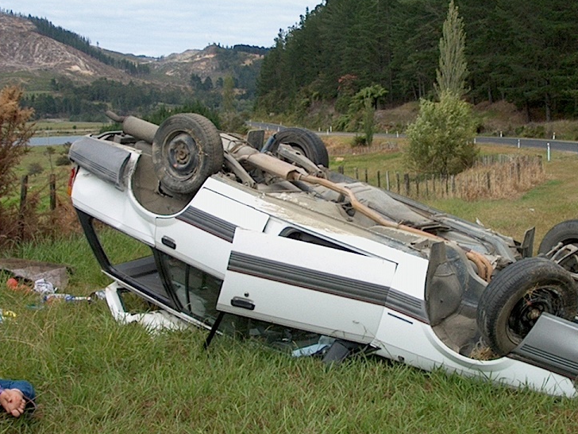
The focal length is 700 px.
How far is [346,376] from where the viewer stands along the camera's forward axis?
4671 mm

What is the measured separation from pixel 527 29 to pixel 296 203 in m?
50.8

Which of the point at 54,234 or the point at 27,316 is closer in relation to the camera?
the point at 27,316

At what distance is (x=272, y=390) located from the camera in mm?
4479

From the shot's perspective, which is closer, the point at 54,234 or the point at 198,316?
the point at 198,316

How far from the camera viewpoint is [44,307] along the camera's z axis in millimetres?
6501

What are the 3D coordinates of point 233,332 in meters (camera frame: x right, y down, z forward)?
(-0.42, 0.87, 5.39)

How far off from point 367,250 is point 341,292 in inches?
14.2

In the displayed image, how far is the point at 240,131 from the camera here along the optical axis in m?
64.4

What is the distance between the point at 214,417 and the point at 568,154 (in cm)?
3077

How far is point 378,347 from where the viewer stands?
479 cm

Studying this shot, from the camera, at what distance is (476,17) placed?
56.6m

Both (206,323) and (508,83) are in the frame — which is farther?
(508,83)

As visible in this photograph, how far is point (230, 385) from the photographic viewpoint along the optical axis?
4.60m

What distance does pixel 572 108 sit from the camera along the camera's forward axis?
169 feet

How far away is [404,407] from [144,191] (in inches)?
126

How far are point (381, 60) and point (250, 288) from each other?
7105 cm

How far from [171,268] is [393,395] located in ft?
7.42

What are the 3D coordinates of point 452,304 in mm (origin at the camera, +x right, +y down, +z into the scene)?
(1179, 623, 5038)

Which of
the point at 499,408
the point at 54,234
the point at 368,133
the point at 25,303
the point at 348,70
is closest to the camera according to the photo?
the point at 499,408

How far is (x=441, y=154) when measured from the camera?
1005 inches

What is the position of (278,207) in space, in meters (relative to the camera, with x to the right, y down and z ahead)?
(-0.08, -0.08, 5.33)

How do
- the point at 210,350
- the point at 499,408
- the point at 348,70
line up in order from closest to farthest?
1. the point at 499,408
2. the point at 210,350
3. the point at 348,70
